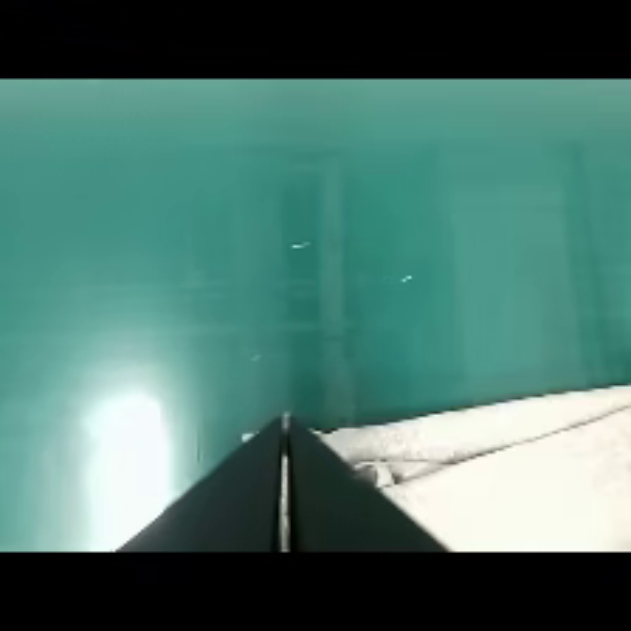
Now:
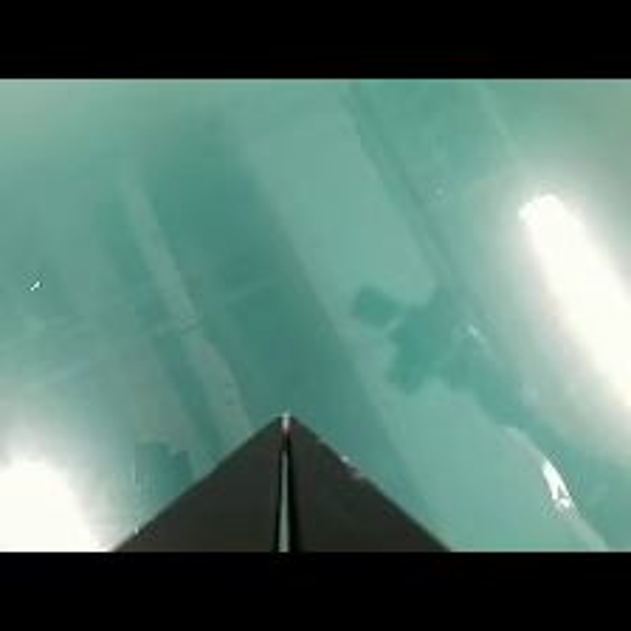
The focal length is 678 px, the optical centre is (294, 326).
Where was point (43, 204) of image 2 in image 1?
[445, 213]
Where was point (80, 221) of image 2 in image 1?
[471, 240]
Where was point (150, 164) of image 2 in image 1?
[548, 212]
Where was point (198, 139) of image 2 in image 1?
[598, 204]
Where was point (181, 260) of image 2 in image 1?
[548, 309]
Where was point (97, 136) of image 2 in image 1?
[509, 170]
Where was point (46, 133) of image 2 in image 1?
[467, 152]
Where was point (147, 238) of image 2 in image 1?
[525, 277]
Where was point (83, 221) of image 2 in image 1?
[474, 241]
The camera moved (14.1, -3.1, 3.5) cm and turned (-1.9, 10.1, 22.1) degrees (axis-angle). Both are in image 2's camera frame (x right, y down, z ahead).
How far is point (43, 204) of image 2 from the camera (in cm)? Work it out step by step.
In image 1: (445, 213)
Lens distortion: small
With the camera's turn undone = (445, 213) rotated by (1.9, -10.1, -22.1) degrees = (270, 167)
Shift in x = 270 - 43 = 227 px
Pixels from centre = 270 - 294 = -24 px
Depth = (focal length * move right - pixels from centre * move ahead) / shift = (678 * 14.1 - (-24) * 3.5) / 227 = (9559.8 - (-84)) / 227 = 9643.8 / 227 = 42.5 cm
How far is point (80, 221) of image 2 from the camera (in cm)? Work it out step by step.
In image 1: (471, 240)
Lens distortion: small
With the camera's turn undone = (471, 240) rotated by (1.9, -10.1, -22.1) degrees = (303, 183)
Shift in x = 303 - 80 = 223 px
Pixels from centre = 303 - 294 = 9 px
Depth = (focal length * move right - pixels from centre * move ahead) / shift = (678 * 14.1 - 9 * 3.5) / 223 = (9559.8 - 31.5) / 223 = 9528.3 / 223 = 42.7 cm
